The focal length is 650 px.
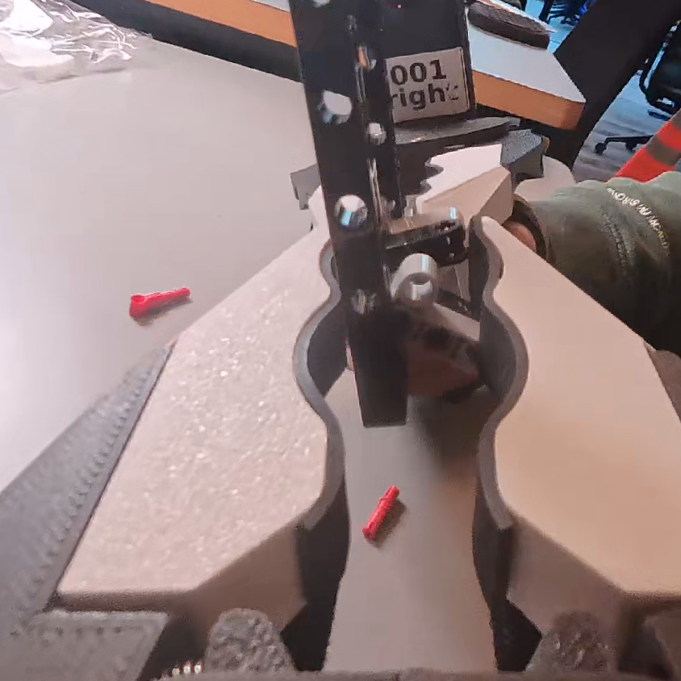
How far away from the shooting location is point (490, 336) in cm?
10.2

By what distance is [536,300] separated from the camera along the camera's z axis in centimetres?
10.2

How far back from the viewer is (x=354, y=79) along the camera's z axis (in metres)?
0.099

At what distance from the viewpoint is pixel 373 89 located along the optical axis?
0.110m

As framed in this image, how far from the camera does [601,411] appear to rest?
0.082m

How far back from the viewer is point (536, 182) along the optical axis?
60.1 cm
